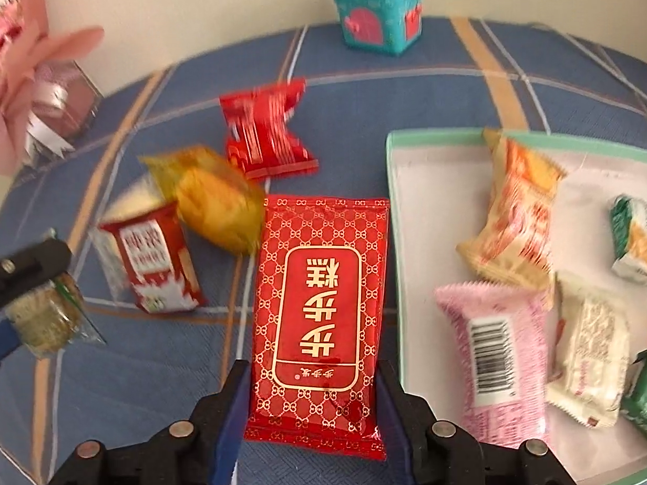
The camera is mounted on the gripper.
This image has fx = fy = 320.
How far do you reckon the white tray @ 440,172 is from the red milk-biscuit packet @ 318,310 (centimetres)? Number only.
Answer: 15.1
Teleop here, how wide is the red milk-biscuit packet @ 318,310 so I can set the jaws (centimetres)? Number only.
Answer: 4.6
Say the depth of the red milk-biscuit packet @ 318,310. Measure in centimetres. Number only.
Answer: 11.7
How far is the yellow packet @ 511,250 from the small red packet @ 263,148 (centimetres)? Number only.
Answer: 19.0
